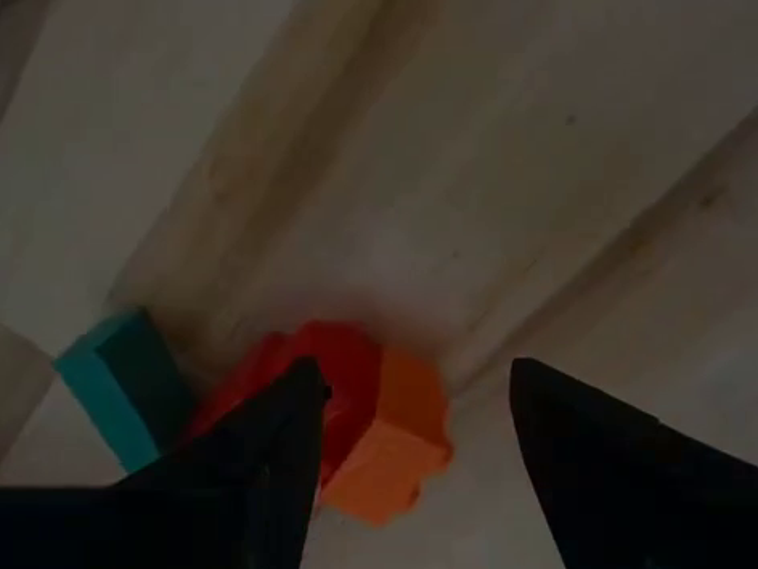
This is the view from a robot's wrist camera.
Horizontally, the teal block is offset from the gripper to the left.
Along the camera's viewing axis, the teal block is 136 millimeters out.
